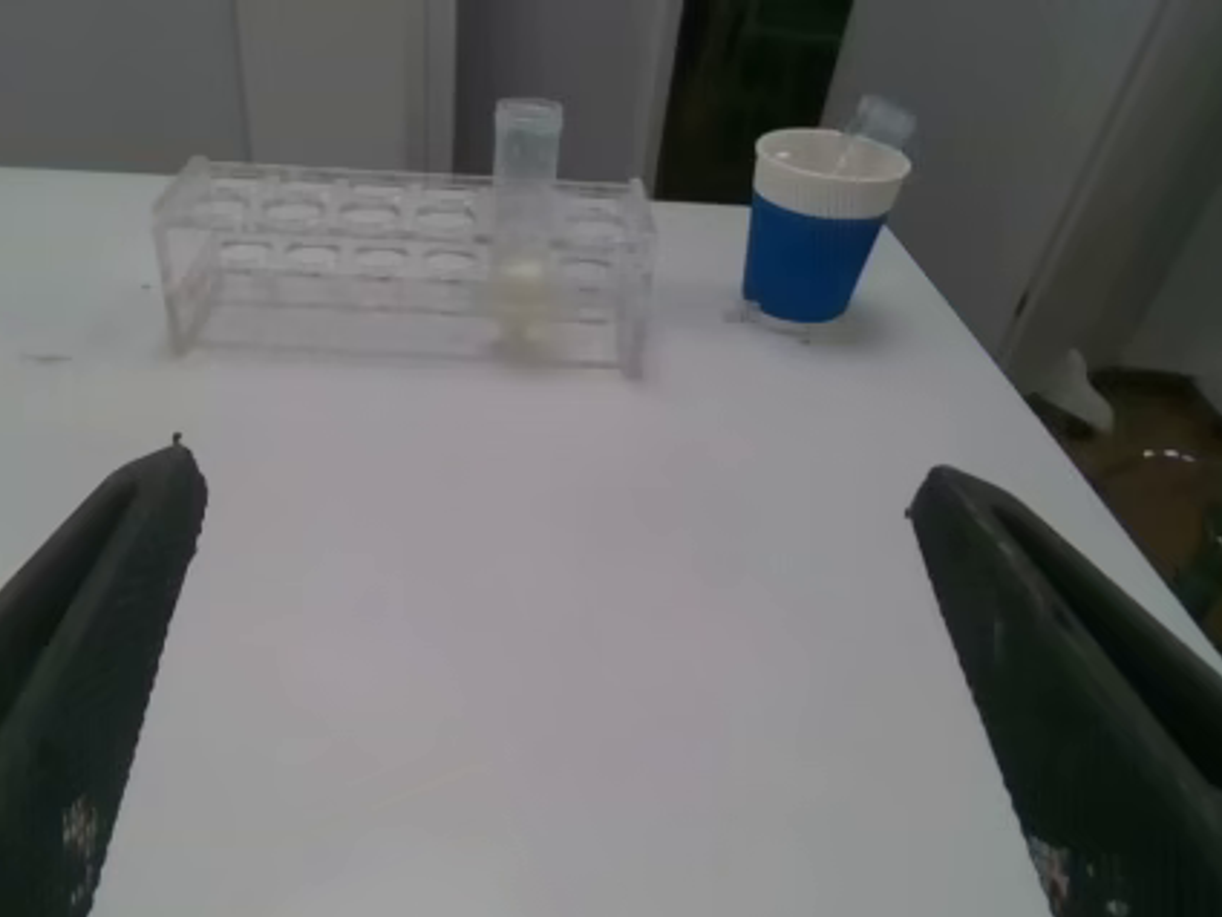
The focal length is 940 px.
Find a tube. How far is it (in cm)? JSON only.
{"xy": [525, 235], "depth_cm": 45.9}
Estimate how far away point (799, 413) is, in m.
0.45
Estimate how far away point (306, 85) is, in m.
1.22
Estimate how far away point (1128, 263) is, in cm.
163.2
